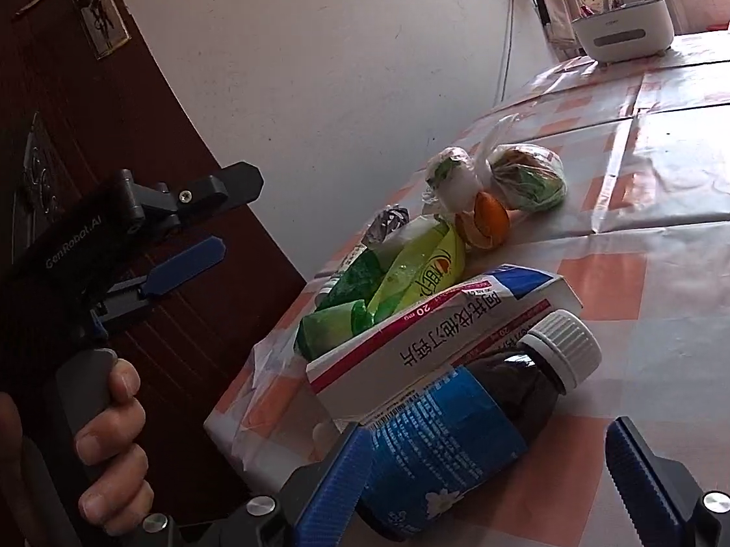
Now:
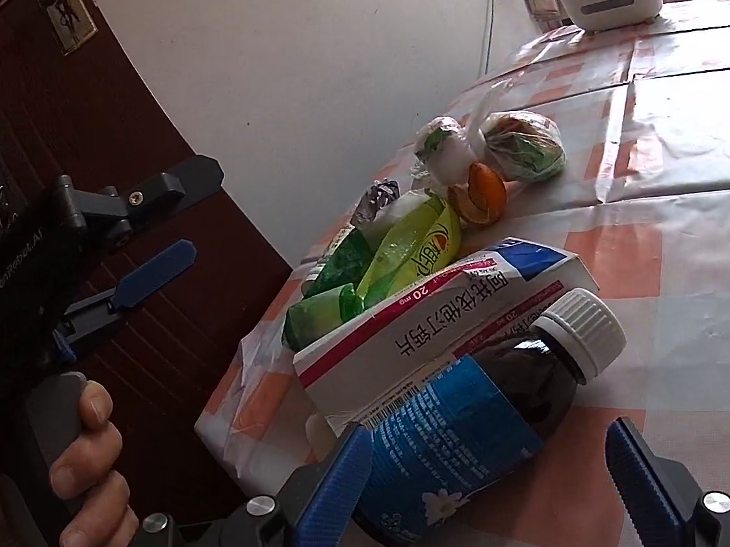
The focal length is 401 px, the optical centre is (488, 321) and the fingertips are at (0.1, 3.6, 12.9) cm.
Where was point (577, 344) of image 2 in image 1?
[559, 359]
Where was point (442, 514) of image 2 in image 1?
[440, 509]
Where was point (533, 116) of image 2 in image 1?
[537, 149]
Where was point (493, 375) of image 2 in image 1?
[486, 385]
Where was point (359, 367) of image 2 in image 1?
[366, 375]
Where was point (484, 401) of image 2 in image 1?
[480, 410]
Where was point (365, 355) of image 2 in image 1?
[371, 364]
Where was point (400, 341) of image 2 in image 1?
[404, 353]
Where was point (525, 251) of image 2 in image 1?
[519, 275]
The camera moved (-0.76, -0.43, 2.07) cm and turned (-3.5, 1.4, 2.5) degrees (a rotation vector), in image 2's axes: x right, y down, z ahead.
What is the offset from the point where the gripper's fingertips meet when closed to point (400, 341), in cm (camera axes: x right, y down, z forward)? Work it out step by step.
Same point in image 1: (404, 353)
Lens distortion: small
Without the rotation = (404, 353) rotated by (3.5, -1.4, -2.5) degrees = (395, 332)
Shift in y = 332 - 341 = -9 px, too small to triangulate
Depth ≈ 16.1 cm
Right of the camera = (x - centre x) * depth / focal length = (400 - 488) * 16.1 / 401 = -3.5 cm
Down from the camera = (y - centre y) * depth / focal length = (341 - 321) * 16.1 / 401 = 0.8 cm
Offset = (right, down, depth) - fingertips = (-3.5, 0.8, 16.1) - (0.1, 3.6, 12.9) = (-3.6, -2.8, 3.2) cm
Would the fingertips close on that exact spot? no
